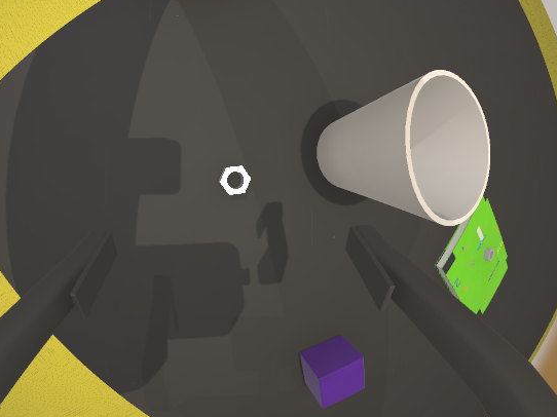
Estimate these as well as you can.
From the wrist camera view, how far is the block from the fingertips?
Roughly 17.4 centimeters.
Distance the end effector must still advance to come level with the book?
Roughly 10.0 centimeters.
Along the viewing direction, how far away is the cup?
Roughly 16.7 centimeters.
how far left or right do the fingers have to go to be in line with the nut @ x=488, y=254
Right 33.0 centimeters.
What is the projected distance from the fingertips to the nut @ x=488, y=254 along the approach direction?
Roughly 10.0 centimeters.
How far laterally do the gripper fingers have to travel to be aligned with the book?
Right 29.6 centimeters.
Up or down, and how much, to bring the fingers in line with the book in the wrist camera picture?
Down 12.4 centimeters.
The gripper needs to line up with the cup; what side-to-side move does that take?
Right 14.4 centimeters.
